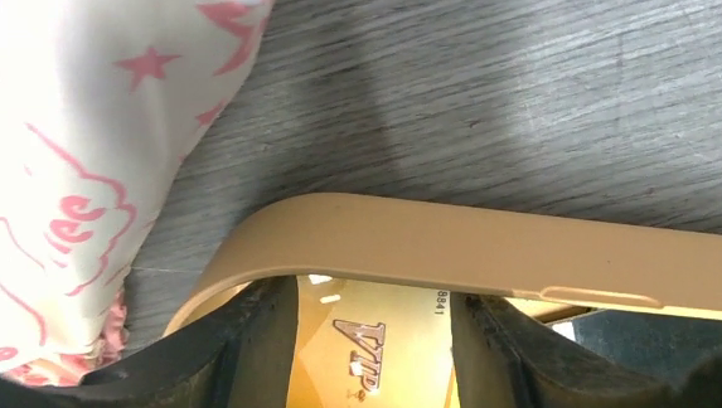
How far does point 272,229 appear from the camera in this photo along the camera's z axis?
0.421ft

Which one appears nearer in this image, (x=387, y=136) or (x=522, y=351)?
(x=522, y=351)

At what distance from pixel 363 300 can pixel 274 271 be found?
51 millimetres

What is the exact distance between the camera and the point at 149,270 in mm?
170

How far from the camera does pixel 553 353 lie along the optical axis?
8.4 centimetres

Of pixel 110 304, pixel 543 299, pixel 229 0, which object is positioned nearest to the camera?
pixel 229 0

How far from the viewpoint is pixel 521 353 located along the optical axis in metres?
0.083

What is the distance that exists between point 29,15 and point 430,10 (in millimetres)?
88

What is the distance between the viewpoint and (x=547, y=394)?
62mm

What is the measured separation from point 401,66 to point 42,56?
0.085 meters

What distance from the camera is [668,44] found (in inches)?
4.96

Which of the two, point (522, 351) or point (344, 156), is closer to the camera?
point (522, 351)

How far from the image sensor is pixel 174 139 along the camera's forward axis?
0.089 m

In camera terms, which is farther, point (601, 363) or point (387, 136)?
point (387, 136)

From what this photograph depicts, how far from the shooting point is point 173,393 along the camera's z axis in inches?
2.51

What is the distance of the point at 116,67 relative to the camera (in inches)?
2.65

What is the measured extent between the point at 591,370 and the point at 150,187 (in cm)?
7.5

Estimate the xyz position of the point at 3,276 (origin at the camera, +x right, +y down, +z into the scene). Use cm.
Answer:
(-8.2, 1.7, 12.6)

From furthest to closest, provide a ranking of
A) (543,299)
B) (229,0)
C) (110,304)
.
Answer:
1. (110,304)
2. (543,299)
3. (229,0)

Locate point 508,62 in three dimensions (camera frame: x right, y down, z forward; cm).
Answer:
(3.6, -3.4, 13.1)

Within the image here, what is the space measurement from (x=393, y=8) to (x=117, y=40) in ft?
0.256

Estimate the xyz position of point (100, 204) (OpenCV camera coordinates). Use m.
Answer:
(-0.041, 0.000, 0.087)

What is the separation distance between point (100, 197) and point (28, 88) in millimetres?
21
